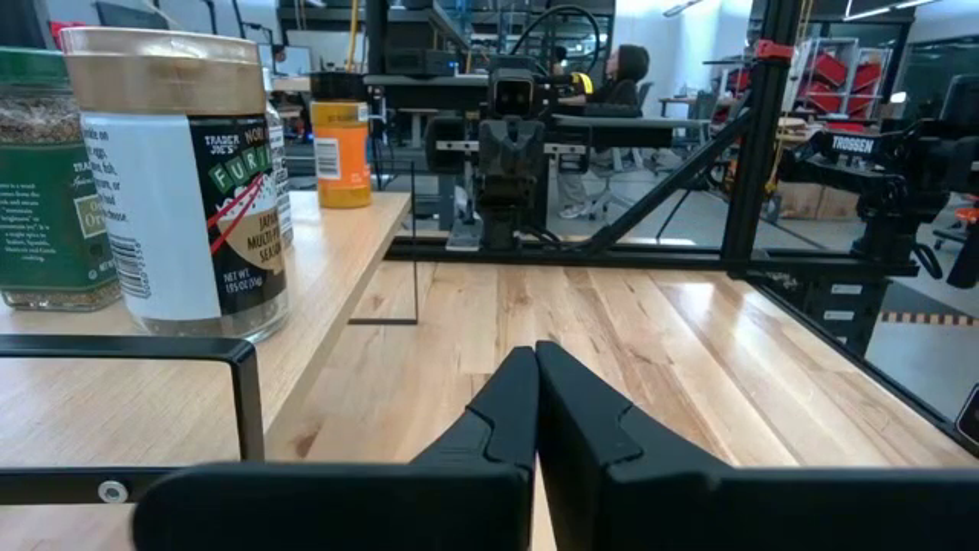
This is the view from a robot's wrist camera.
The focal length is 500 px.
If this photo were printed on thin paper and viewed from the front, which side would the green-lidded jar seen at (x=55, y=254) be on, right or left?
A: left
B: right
A: left
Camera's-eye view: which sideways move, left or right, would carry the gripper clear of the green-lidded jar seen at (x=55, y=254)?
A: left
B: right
B: right
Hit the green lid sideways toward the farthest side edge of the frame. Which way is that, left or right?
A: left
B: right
B: right
